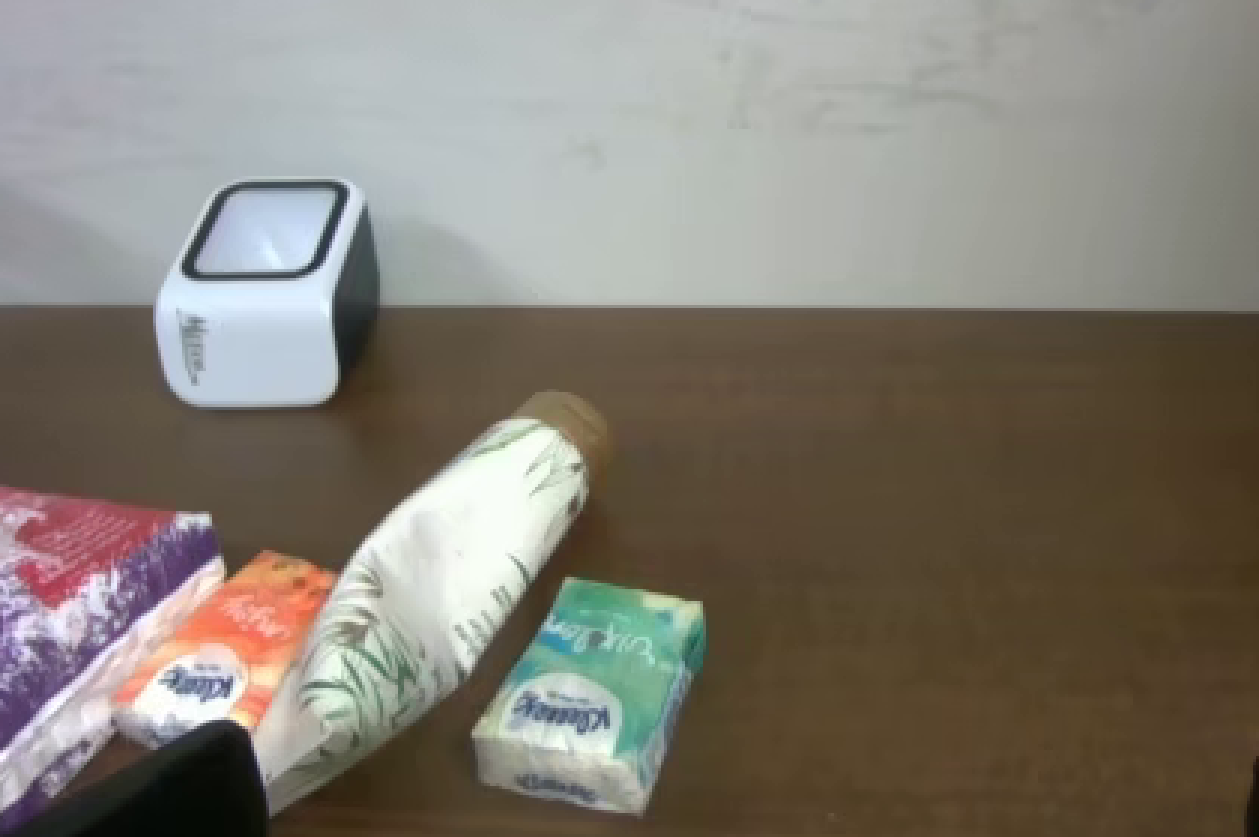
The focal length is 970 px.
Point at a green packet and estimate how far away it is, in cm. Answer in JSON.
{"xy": [581, 715], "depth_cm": 28.7}
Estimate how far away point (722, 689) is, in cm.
33.7
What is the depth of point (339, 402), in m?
0.52
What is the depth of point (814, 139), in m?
0.58
